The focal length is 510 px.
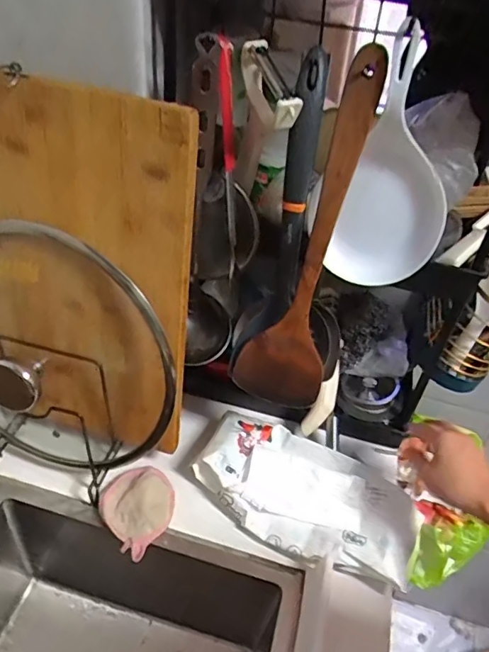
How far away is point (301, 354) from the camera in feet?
1.89

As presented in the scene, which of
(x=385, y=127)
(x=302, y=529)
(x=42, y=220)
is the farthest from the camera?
(x=302, y=529)

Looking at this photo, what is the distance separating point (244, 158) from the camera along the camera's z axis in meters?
0.51

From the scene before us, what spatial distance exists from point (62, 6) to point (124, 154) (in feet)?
0.46

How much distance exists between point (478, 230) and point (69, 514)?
0.60 m

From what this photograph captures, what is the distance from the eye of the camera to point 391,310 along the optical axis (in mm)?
746

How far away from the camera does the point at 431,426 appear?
583 mm

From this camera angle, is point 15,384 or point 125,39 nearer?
point 125,39

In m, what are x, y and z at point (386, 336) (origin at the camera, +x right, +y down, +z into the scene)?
(0.214, 0.017, 0.775)

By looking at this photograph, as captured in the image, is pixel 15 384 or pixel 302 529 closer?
pixel 15 384

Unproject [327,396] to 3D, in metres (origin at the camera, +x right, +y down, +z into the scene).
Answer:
(0.112, 0.095, 0.692)

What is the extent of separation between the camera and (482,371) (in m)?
0.64

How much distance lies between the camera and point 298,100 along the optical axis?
0.43 m

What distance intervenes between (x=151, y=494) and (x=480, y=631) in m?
1.09

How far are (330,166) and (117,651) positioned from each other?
669mm

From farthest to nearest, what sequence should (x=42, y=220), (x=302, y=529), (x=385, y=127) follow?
(x=302, y=529) > (x=42, y=220) > (x=385, y=127)

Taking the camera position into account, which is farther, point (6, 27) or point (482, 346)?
point (482, 346)

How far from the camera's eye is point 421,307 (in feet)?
2.32

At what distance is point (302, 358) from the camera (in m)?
0.58

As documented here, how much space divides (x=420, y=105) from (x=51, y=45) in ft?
1.24

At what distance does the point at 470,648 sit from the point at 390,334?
96.5cm

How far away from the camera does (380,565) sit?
569 mm

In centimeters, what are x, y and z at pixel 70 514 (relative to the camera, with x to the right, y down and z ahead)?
(-21.6, 23.4, 63.9)
